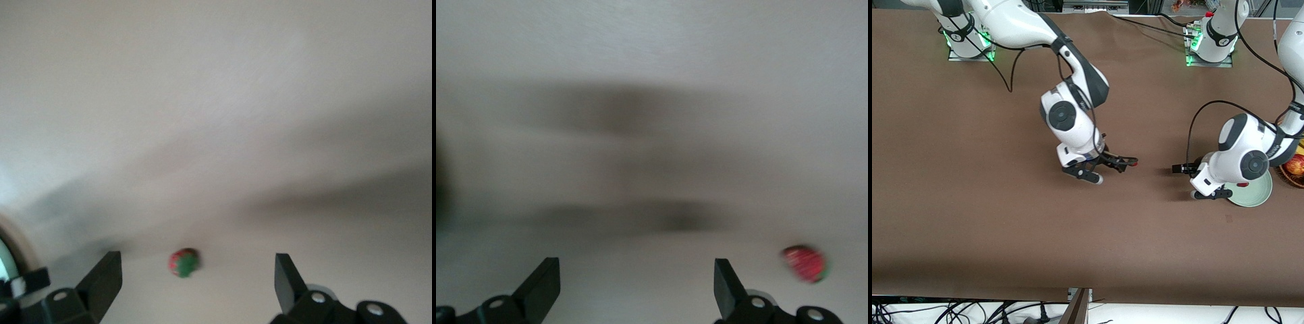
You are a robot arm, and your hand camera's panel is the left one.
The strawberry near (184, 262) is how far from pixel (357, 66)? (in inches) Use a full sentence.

Pixel (357, 66) and the strawberry near (184, 262) are 10.4 inches apart.

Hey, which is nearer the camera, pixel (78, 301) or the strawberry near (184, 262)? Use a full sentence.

Looking at pixel (78, 301) and the strawberry near (184, 262), the camera sits closer to pixel (78, 301).

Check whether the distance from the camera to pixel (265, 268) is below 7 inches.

no

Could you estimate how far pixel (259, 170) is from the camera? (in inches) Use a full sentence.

The distance from the camera to pixel (259, 170) is 10.2 inches.

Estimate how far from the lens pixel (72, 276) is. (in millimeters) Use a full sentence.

The camera is separated from pixel (72, 276) by 390 millimeters.

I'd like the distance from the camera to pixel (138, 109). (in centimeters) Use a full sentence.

Pixel (138, 109) sits 28.7 centimeters from the camera.

